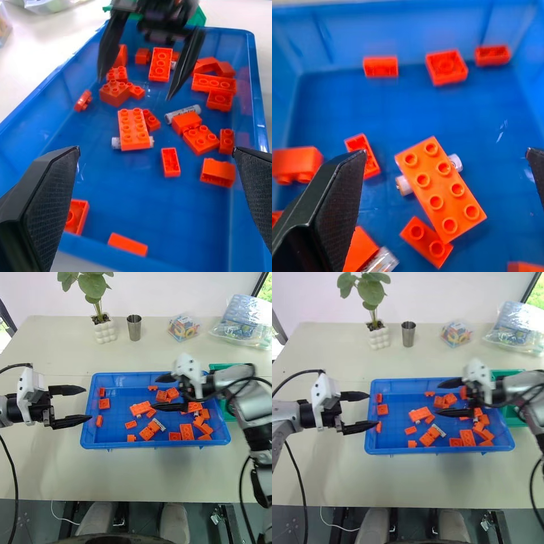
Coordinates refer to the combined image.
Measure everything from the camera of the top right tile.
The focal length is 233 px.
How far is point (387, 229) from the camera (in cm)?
15.5
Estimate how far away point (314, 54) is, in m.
0.212
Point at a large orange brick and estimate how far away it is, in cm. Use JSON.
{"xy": [441, 188], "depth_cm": 15.1}
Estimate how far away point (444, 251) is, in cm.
14.8
